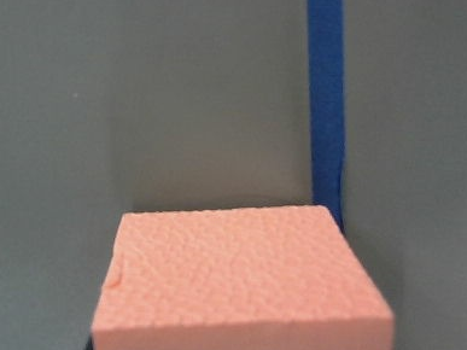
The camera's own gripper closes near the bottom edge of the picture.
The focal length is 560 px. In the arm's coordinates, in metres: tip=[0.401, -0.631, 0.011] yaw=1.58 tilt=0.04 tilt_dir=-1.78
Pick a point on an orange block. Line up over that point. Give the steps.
Orange block: pixel (238, 315)
Going straight down, the gripper lands at: (226, 316)
Offset right in the image ≈ 0.000 m
Offset up in the image ≈ 0.027 m
Image right, in the arm's axes = (cos(yaw), sin(yaw)) = (cos(1.58), sin(1.58)) = (-0.009, 1.000)
Image up, in the arm's axes = (-sin(yaw), cos(yaw)) = (-1.000, -0.009)
Move = offset right × image right + offset up × image up = 0.000 × (-0.009, 1.000) + 0.027 × (-1.000, -0.009) = (-0.027, 0.000) m
New position = tip + move = (0.401, -0.631) + (-0.027, 0.000) = (0.374, -0.631) m
Length of the move = √((-0.027)² + 0.000²) = 0.027 m
Lined up to begin with (within 0.02 m)? 0.027 ≥ 0.02, so no
